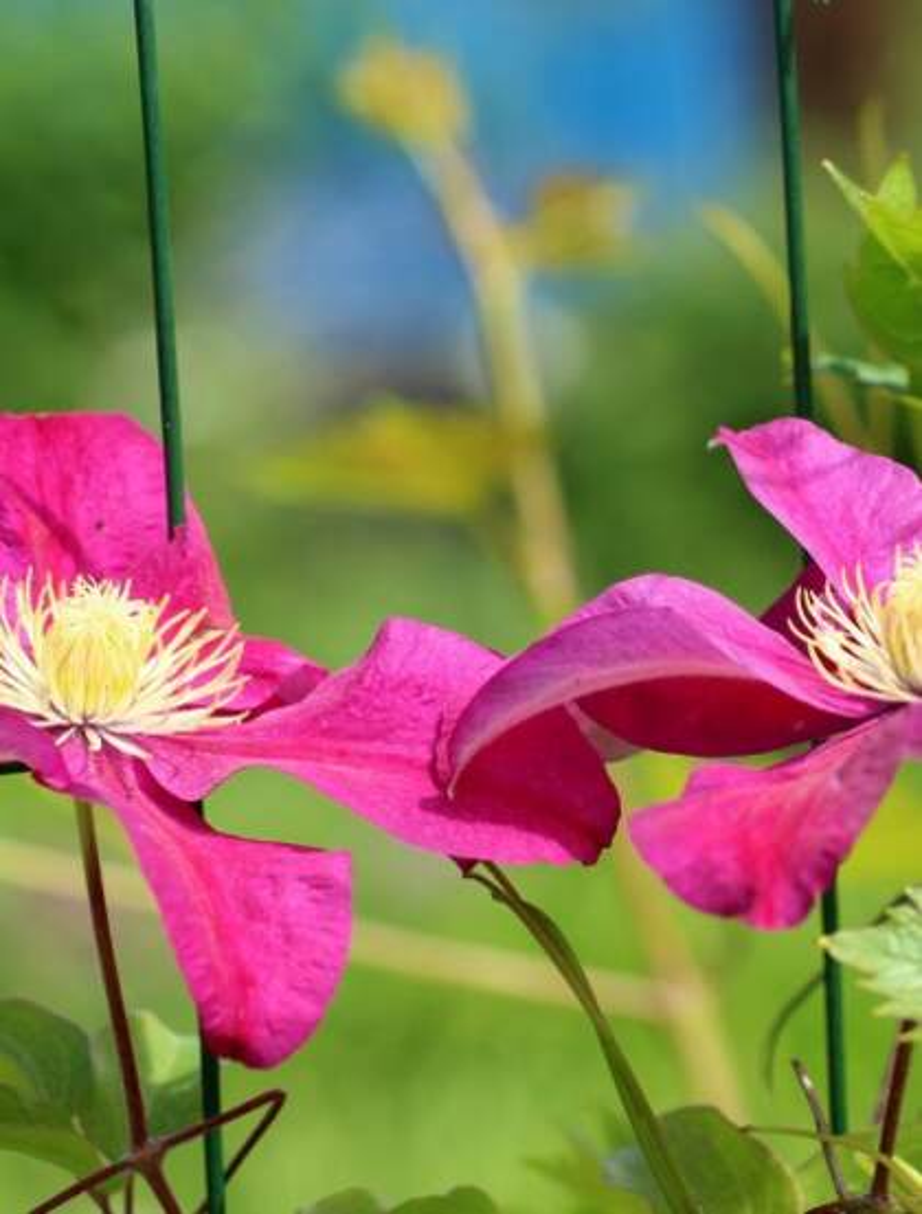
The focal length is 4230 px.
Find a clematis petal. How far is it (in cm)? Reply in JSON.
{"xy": [405, 747], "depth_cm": 56.7}
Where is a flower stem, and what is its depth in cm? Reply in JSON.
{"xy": [110, 978], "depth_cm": 55.1}
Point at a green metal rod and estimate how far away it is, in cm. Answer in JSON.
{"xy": [170, 457], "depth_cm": 60.2}
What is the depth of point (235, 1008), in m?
0.520
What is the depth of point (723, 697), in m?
0.561
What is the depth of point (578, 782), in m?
0.551
